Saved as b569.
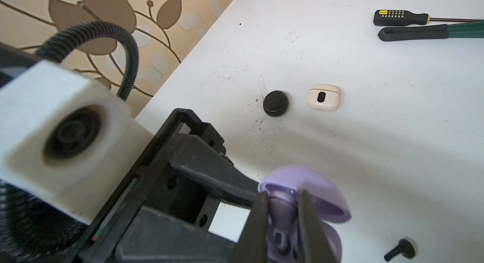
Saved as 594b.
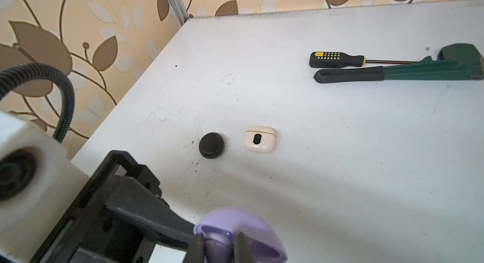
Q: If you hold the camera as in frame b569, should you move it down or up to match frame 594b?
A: Up.
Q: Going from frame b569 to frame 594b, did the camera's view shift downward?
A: No.
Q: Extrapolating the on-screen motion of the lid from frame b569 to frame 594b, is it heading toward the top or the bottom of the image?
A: The bottom.
